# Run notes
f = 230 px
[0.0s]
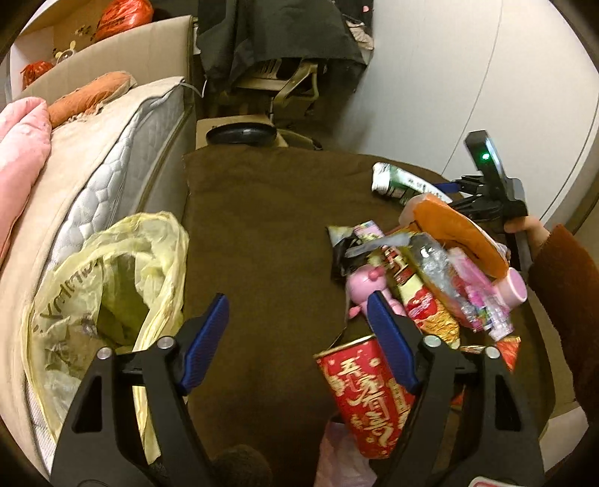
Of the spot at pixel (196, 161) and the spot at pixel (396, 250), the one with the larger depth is the spot at pixel (196, 161).
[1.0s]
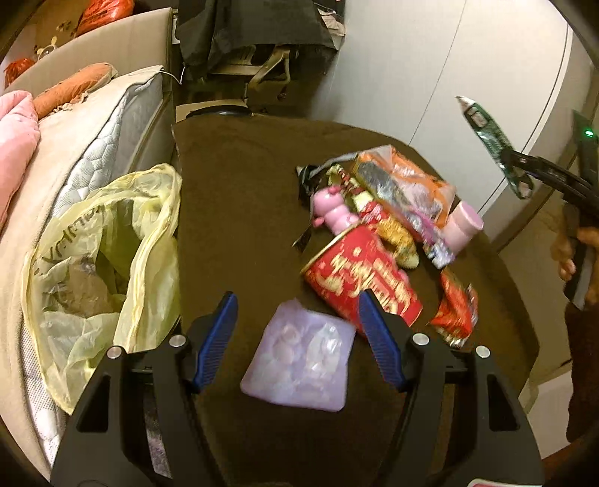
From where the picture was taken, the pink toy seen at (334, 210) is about 22.5 centimeters away.
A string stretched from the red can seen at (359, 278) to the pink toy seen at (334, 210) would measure 9.6 centimeters.
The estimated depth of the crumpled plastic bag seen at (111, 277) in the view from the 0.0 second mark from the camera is 19.0 centimeters.
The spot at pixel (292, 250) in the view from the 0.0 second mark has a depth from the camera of 22.0 centimeters.
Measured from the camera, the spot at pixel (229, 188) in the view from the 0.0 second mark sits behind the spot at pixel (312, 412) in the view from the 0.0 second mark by 13.0 centimeters.
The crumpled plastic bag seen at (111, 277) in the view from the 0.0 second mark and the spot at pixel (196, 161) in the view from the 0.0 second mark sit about 19.2 centimeters from each other.
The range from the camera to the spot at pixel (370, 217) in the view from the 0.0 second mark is 27.9 centimeters.
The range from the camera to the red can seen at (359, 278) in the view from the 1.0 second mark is 14.6 centimeters.
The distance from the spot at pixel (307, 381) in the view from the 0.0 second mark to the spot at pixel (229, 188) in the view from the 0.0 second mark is 21.8 centimeters.
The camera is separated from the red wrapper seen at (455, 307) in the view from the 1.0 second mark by 18.4 centimeters.
